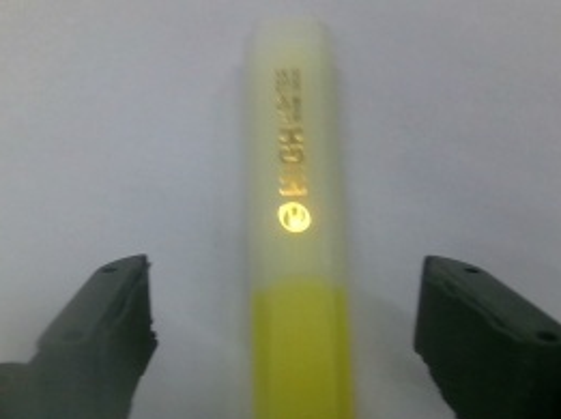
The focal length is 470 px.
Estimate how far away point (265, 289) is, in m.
0.119
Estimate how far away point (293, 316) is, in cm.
11.6
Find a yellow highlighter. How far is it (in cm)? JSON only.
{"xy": [297, 248], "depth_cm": 12.0}
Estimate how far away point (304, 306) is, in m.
0.116
